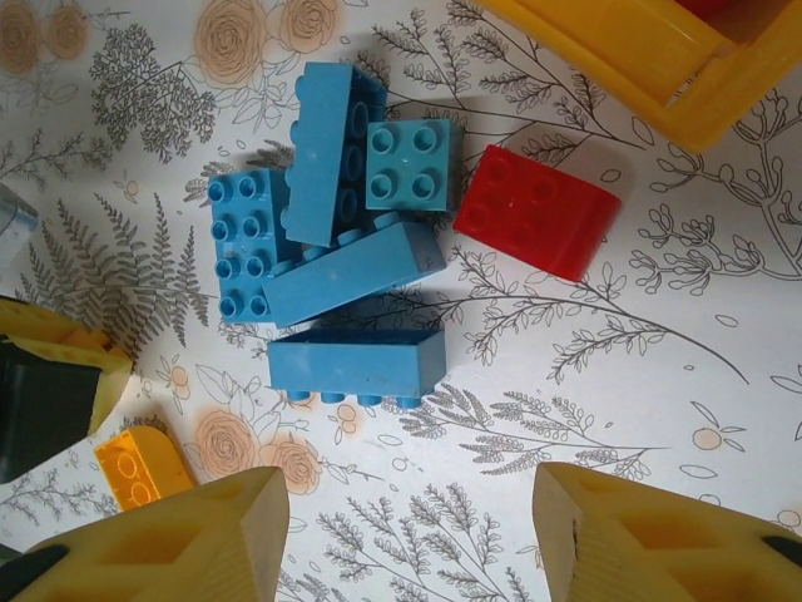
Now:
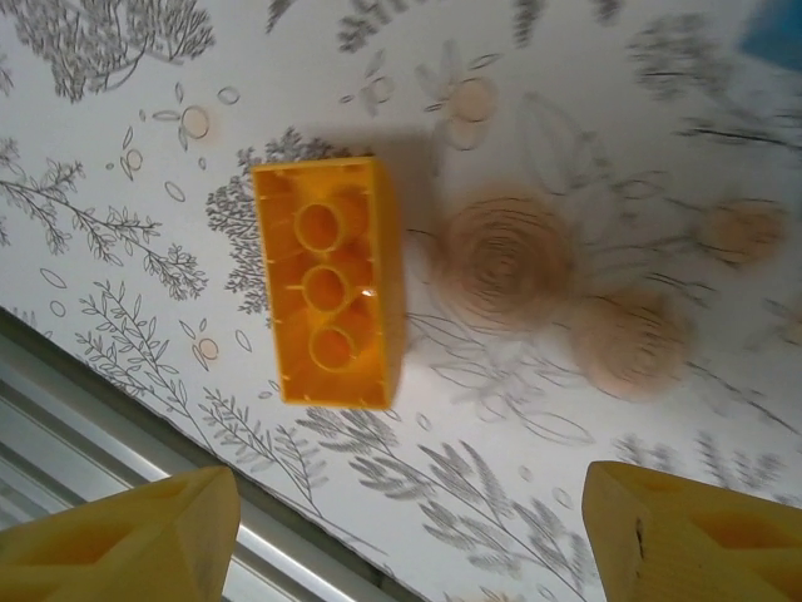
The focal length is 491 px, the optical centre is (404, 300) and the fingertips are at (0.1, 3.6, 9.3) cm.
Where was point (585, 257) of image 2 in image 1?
[252, 427]
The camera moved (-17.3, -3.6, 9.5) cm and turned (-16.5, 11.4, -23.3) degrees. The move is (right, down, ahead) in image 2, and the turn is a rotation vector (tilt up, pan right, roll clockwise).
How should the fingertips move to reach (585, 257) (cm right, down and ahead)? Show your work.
In image 1: (252, 427)
Lens distortion: small
Without the rotation = (252, 427) rotated by (16.5, -11.4, 23.3) degrees = (129, 195)
Shift in x = 129 - 585 = -456 px
Pixels from centre = 129 - 404 = -275 px
Depth = (focal length * move right - pixels from centre * move ahead) / shift = (491 * (-17.3) - (-275) * 9.5) / (-456) = (-8494.3 - (-2612.5)) / (-456) = -5881.8 / (-456) = 12.9 cm
Right of the camera = (x - centre x) * depth / focal length = (585 - 404) * 12.9 / 491 = 4.8 cm
Down from the camera = (y - centre y) * depth / focal length = (257 - 300) * 12.9 / 491 = -1.1 cm
Offset = (right, down, depth) - fingertips = (4.8, -1.1, 12.9) - (0.1, 3.6, 9.3) = (4.7, -4.7, 3.6) cm
Would the fingertips close on that exact spot? no
